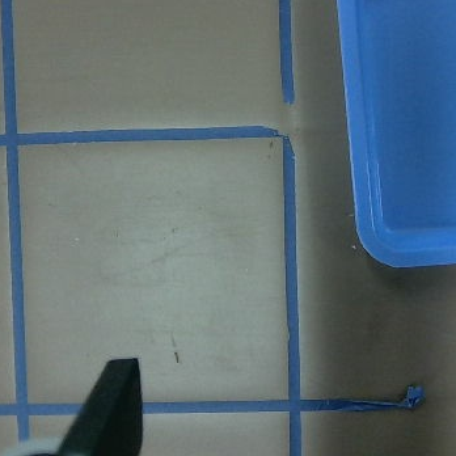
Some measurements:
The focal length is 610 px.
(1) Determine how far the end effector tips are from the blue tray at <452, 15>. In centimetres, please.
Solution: 41.1
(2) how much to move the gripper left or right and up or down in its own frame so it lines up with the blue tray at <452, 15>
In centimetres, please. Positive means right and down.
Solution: [13.1, -13.0]
